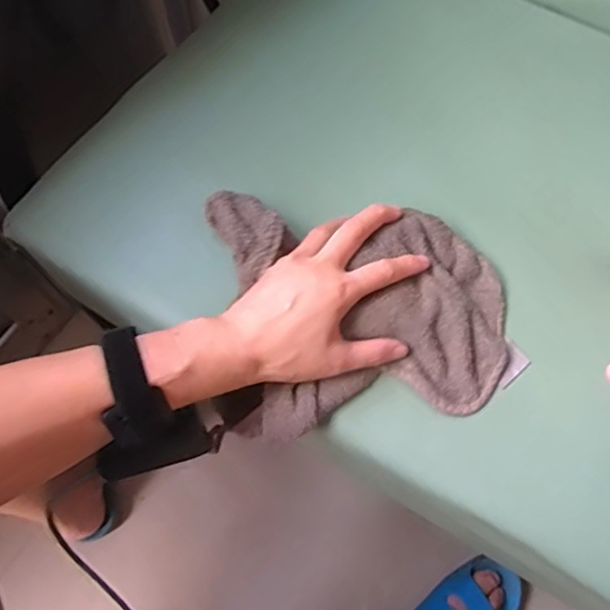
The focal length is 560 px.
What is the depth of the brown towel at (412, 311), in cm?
41.9
